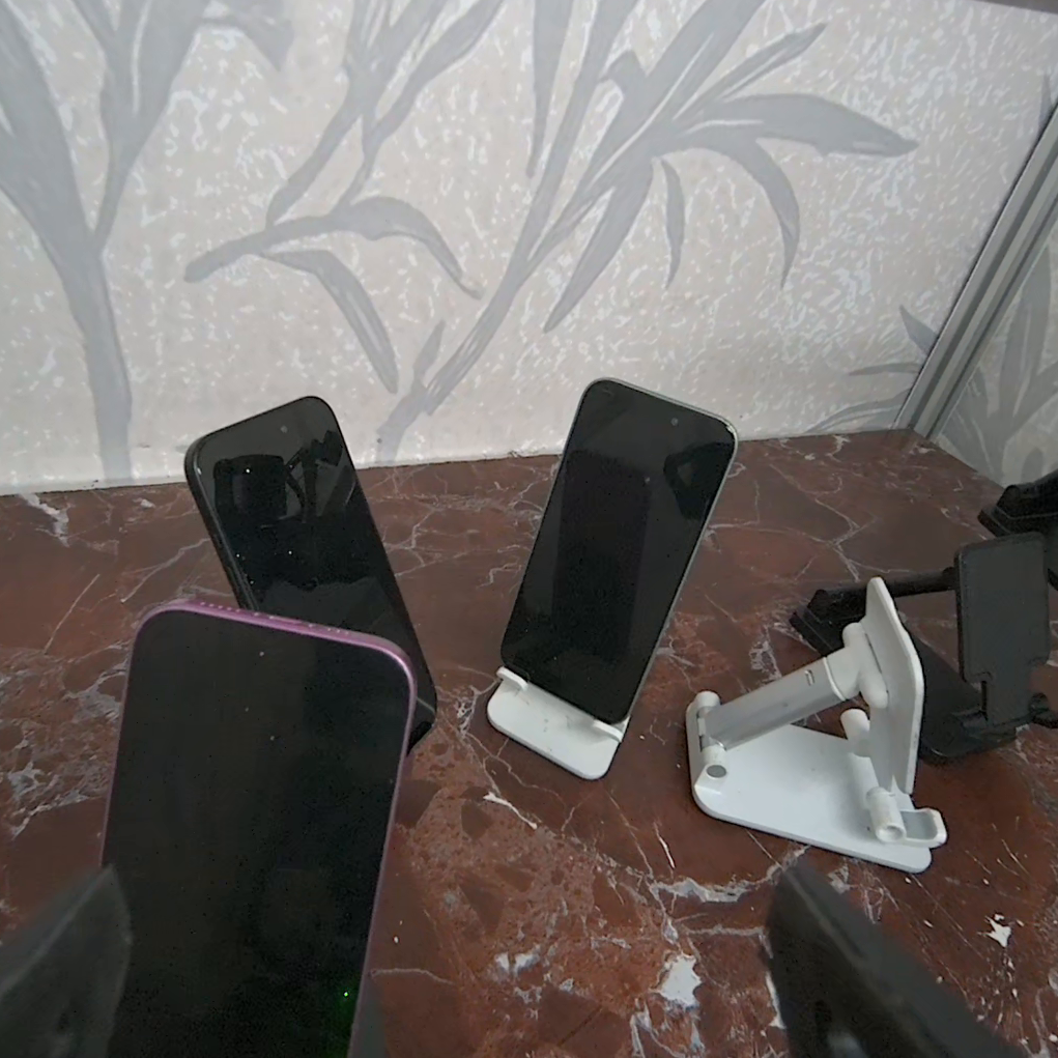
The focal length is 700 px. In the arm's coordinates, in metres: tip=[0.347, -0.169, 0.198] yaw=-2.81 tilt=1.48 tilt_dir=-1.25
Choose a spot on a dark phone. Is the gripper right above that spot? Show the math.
Dark phone: pixel (275, 482)
Where the gripper would land: below the picture
Gap right in the picture ≈ -0.061 m
Gap up in the picture ≈ 0.176 m
Picture right, in the arm's axes = (cos(yaw), sin(yaw)) = (cos(-2.81), sin(-2.81)) = (-0.946, -0.326)
Picture up, in the arm's axes = (-sin(yaw), cos(yaw)) = (0.326, -0.946)
Move = gap right × picture right + gap up × picture up = -0.061 × (-0.946, -0.326) + 0.176 × (0.326, -0.946) = (0.115, -0.147) m
New position = tip + move = (0.347, -0.169) + (0.115, -0.147) = (0.462, -0.316) m
Distance to move = √(0.115² + (-0.147)²) = 0.187 m
Lined up (within 0.02 m)? 0.187 ≥ 0.02, so no
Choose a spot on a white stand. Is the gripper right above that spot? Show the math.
White stand: pixel (799, 784)
Where the gripper would land: below the picture
Gap right in the picture ≈ 0.199 m
Gap up in the picture ≈ 0.173 m
Picture right, in the arm's axes = (cos(yaw), sin(yaw)) = (cos(-2.81), sin(-2.81)) = (-0.946, -0.326)
Picture up, in the arm's axes = (-sin(yaw), cos(yaw)) = (0.326, -0.946)
Move = gap right × picture right + gap up × picture up = 0.199 × (-0.946, -0.326) + 0.173 × (0.326, -0.946) = (-0.132, -0.229) m
New position = tip + move = (0.347, -0.169) + (-0.132, -0.229) = (0.215, -0.398) m
Distance to move = √((-0.132)² + (-0.229)²) = 0.264 m
Lined up (within 0.02 m)? 0.264 ≥ 0.02, so no
